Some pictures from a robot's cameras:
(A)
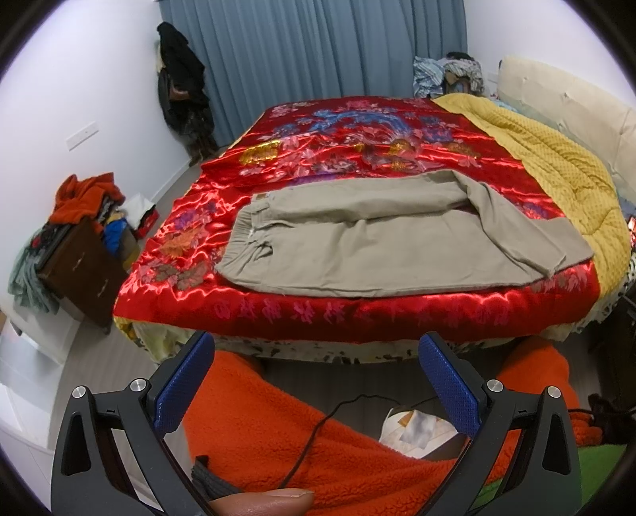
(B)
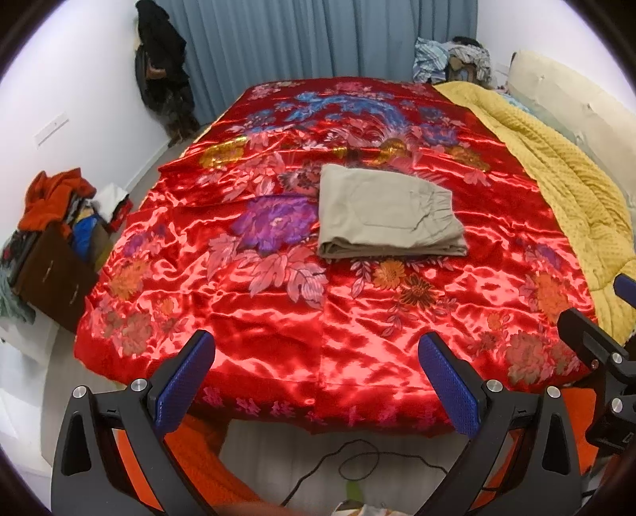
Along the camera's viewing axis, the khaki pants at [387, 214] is 42.7 cm out.
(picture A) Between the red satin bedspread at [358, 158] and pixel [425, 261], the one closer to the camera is pixel [425, 261].
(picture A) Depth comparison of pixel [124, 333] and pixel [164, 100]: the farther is pixel [164, 100].
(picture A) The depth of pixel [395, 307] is 34.7 cm.
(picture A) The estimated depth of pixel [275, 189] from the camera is 62.2 cm.
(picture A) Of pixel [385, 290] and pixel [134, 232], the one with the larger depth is pixel [134, 232].
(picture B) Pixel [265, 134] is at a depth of 64.8 cm.
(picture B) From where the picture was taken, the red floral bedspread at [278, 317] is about 34.3 cm away.
